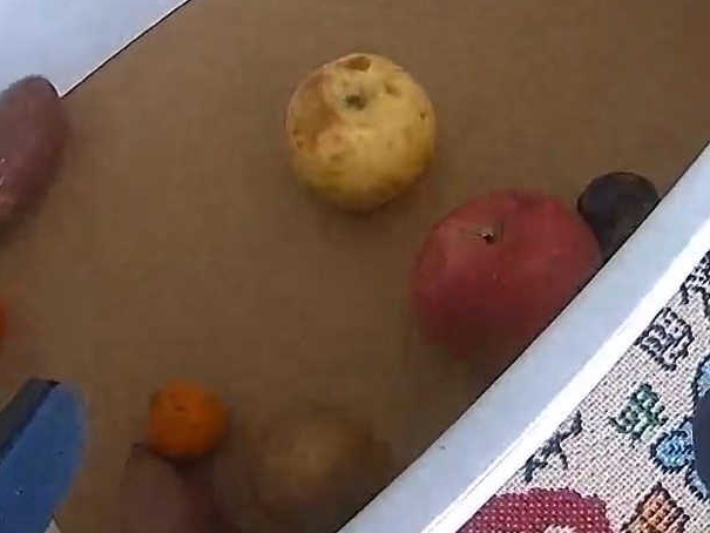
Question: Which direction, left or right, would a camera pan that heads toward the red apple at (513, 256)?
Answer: right

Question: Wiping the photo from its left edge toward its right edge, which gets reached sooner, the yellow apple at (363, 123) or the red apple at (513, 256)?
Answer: the yellow apple

